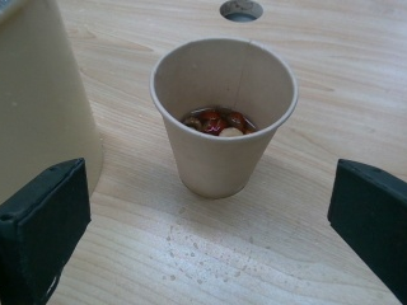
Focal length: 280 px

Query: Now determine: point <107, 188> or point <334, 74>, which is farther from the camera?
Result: point <334, 74>
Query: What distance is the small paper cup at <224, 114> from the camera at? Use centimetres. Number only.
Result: 19.5
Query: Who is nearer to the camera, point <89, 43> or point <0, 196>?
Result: point <0, 196>
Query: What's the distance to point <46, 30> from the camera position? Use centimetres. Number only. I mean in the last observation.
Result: 11.6
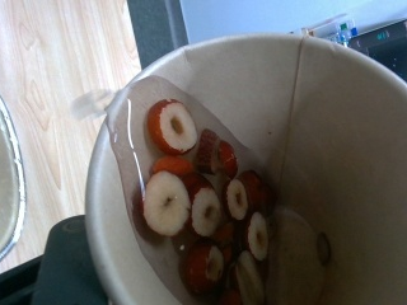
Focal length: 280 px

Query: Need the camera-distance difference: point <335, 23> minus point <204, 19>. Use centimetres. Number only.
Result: -36.0
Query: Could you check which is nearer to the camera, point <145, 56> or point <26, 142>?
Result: point <26, 142>
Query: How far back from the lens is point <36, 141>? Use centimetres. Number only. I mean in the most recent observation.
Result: 33.8
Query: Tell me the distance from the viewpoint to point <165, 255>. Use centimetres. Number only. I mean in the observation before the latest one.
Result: 17.1
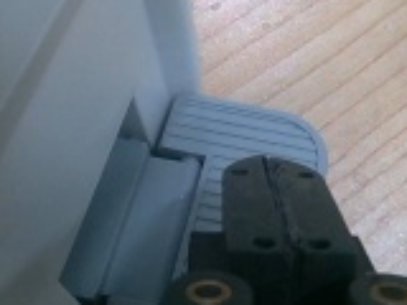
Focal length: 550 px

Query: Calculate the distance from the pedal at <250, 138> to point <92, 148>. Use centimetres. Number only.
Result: 3.5
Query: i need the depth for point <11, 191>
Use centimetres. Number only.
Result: 7.5
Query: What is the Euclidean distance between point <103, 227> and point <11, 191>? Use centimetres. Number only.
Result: 2.8
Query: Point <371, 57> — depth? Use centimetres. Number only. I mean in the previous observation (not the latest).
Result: 139.6
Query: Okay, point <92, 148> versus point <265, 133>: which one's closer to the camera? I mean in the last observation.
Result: point <92, 148>
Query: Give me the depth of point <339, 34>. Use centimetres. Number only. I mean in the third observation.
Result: 16.0
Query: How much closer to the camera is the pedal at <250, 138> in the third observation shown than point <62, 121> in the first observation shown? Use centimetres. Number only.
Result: 2.6
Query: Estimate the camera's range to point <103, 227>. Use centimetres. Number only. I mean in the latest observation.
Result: 10.1
